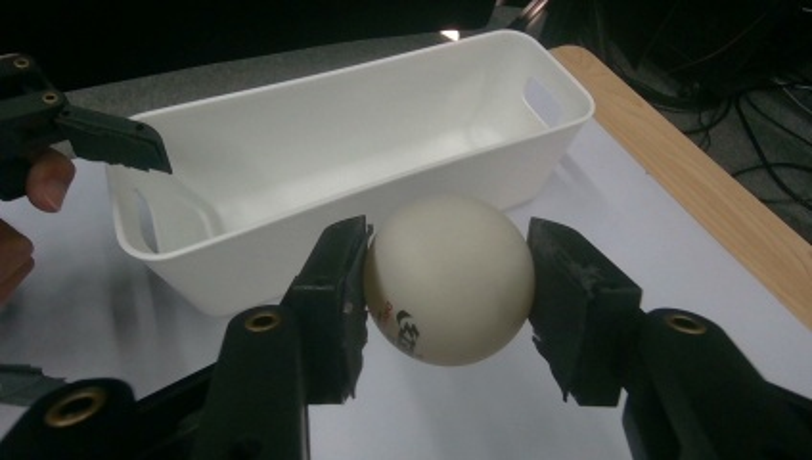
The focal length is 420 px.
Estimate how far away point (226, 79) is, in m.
1.30
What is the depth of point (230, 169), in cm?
28.4
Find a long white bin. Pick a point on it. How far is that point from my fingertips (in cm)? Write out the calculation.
Where the fingertips would meet: pixel (438, 253), depth ≈ 11.2 cm
Long white bin: pixel (315, 150), depth ≈ 30.5 cm
Ahead = object depth − fingertip depth = 30.5 − 11.2 = 19.3 cm
Right of the fingertips ≈ -7.5 cm
Down from the fingertips ≈ -6.4 cm
Straight-line distance = √(ahead² + right² + down²) = √(19.3² + (-7.5)² + (-6.4)²) = 21.7 cm
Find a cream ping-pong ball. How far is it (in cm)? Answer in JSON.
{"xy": [460, 324], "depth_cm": 8.1}
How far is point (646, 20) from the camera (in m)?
1.19
